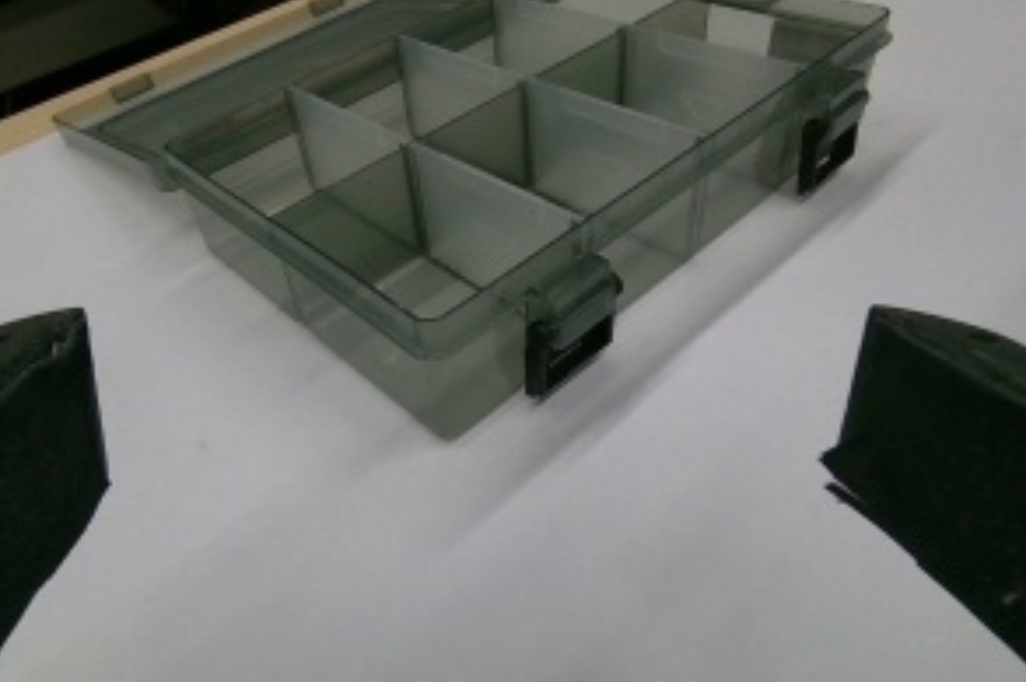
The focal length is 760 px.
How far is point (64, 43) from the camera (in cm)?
147.3
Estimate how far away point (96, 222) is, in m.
0.289
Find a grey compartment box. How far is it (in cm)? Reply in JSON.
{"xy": [460, 166], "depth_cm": 20.2}
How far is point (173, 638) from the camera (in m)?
0.159
